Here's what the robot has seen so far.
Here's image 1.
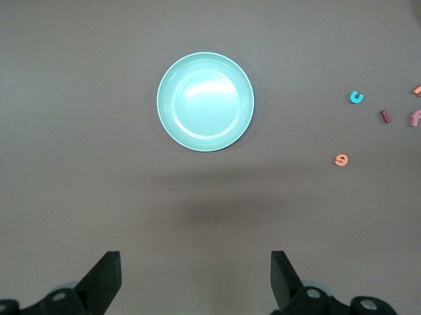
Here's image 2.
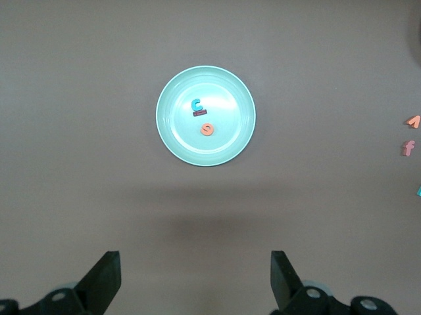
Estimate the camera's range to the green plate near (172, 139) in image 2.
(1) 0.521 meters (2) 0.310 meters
1
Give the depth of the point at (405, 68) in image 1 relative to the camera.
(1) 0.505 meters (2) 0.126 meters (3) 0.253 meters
1
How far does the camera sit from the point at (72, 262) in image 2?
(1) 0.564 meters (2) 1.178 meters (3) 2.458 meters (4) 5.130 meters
1
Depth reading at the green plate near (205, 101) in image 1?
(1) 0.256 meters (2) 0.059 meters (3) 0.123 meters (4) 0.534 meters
4
